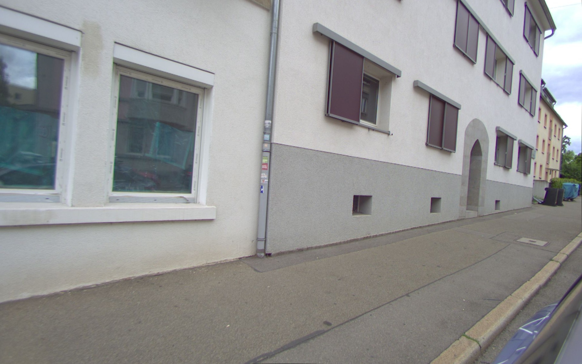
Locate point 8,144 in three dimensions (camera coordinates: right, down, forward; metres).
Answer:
(-2.71, -0.32, 2.92)

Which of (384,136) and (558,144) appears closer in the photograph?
(384,136)

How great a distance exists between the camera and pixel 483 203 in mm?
10662

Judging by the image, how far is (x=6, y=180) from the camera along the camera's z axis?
9.48 feet

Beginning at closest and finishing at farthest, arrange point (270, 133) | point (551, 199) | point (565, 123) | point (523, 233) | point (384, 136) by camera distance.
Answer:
point (270, 133) → point (384, 136) → point (523, 233) → point (551, 199) → point (565, 123)

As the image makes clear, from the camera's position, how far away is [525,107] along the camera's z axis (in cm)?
1369

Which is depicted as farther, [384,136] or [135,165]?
[384,136]

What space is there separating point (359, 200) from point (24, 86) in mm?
5612

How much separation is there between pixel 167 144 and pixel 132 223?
1.04 meters

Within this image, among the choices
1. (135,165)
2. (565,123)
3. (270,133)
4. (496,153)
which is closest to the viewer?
(135,165)

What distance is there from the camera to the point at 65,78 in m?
3.17

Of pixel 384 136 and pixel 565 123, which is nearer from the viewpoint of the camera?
pixel 384 136

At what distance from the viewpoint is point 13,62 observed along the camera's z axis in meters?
2.87

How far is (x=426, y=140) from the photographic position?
25.2 feet

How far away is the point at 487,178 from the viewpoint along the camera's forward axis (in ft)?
35.3

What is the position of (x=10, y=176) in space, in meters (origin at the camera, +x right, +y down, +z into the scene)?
(-2.68, -0.02, 2.91)

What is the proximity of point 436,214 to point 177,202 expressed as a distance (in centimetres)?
701

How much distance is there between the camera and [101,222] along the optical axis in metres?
3.25

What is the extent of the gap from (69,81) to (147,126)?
2.85ft

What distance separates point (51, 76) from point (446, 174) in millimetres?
8930

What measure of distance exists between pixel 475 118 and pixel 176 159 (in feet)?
31.5

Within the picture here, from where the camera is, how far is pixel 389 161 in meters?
6.60

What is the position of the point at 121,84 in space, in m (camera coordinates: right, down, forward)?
(-1.93, -1.05, 3.50)
